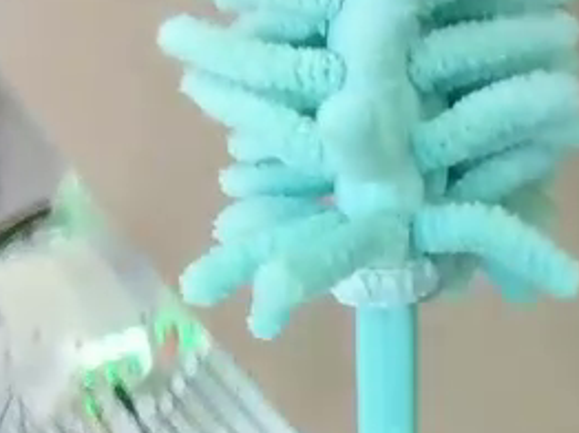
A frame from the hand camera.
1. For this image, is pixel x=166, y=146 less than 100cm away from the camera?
yes
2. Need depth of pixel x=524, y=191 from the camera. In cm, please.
about 11.3cm
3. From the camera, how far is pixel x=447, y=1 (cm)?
about 10.8cm
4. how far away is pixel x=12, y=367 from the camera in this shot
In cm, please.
about 66.0cm
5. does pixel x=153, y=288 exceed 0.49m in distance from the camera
yes
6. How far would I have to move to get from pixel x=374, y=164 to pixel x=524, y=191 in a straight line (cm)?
about 2.6cm
